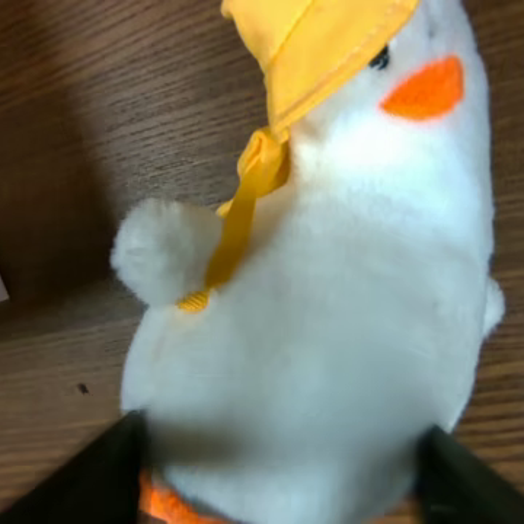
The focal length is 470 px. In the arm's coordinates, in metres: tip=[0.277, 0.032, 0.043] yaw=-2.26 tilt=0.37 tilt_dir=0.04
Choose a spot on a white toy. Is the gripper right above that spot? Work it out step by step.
White toy: at (293, 383)
Going straight down, the gripper lands at: (285, 433)
Error right in the picture ≈ 0.005 m
Error up in the picture ≈ 0.017 m
Picture right, in the arm's axes = (cos(yaw), sin(yaw)) = (cos(-2.26), sin(-2.26)) = (-0.636, -0.772)
Picture up, in the arm's axes = (-sin(yaw), cos(yaw)) = (0.772, -0.636)
Move = error right × picture right + error up × picture up = 0.005 × (-0.636, -0.772) + 0.017 × (0.772, -0.636) = (0.010, -0.015) m
New position = tip + move = (0.277, 0.032) + (0.010, -0.015) = (0.287, 0.017) m
Length of the move = √(0.010² + (-0.015)²) = 0.018 m
Lined up (within 0.02 m)? 0.018 < 0.02, so yes
